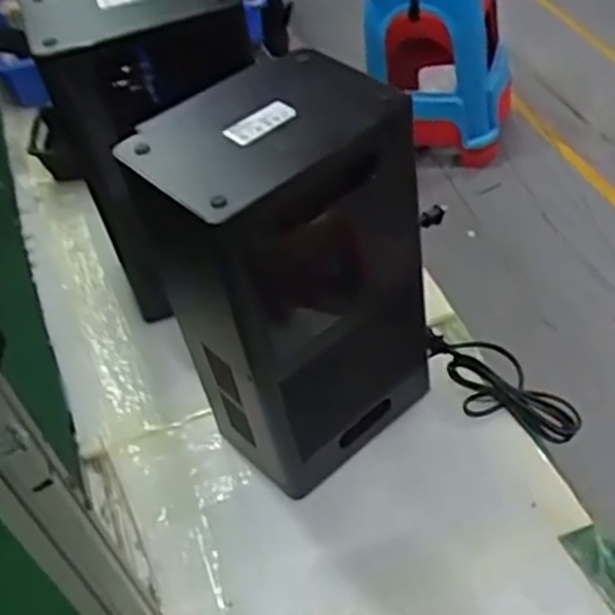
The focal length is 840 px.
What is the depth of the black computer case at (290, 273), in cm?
74.9
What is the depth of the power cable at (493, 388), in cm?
86.4
